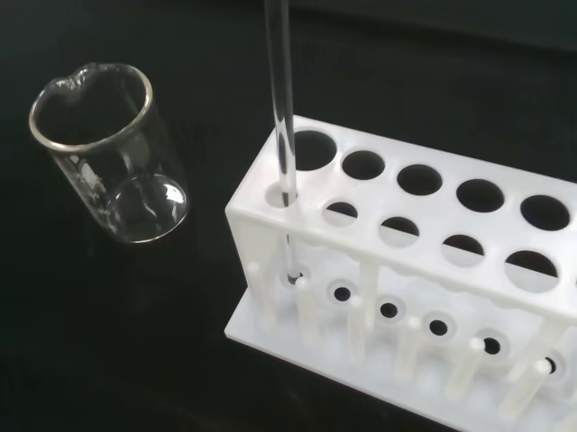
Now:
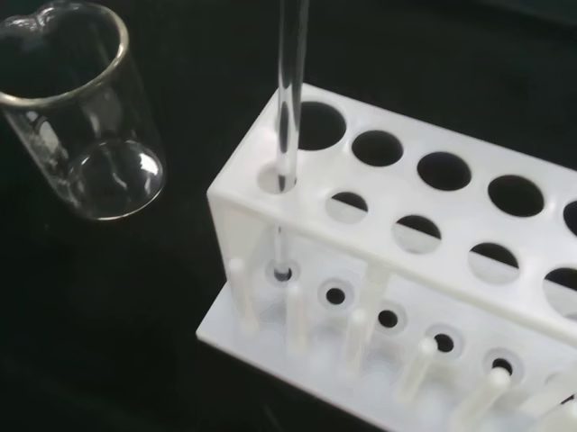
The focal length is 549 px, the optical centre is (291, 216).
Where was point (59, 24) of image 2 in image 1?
[94, 82]
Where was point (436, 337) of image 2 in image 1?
[432, 323]
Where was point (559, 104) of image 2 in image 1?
[532, 113]
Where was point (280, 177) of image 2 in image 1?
[284, 194]
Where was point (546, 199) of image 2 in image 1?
[506, 196]
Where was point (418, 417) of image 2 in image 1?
[418, 390]
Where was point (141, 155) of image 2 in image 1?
[167, 186]
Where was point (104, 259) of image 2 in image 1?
[141, 277]
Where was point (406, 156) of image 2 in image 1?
[387, 169]
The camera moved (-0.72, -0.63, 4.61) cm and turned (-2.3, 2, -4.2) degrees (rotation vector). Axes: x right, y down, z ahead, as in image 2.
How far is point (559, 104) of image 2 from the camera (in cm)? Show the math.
In image 1: (532, 113)
Lens distortion: small
Without the rotation = (532, 113) rotated by (2.3, -2, 4.2) degrees = (519, 109)
Parallax in x = 519 - 559 = -40 px
Pixels from centre = 519 - 291 = 228 px
Depth = (focal length · move right - pixels from centre · move ahead) / parallax = (549 · (-0.72) - 228 · 4.61) / (-40) = (-395.28 - 1051.08) / (-40) = -1446.36 / (-40) = 36.2 cm
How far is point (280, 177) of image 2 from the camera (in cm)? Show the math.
In image 1: (284, 194)
Lens distortion: small
Without the rotation = (284, 194) rotated by (2.3, -2, 4.2) degrees = (267, 171)
Parallax in x = 267 - 280 = -13 px
Pixels from centre = 267 - 291 = -24 px
Depth = (focal length · move right - pixels from centre · move ahead) / parallax = (549 · (-0.72) - (-24) · 4.61) / (-13) = (-395.28 - (-110.64)) / (-13) = -284.64 / (-13) = 21.9 cm
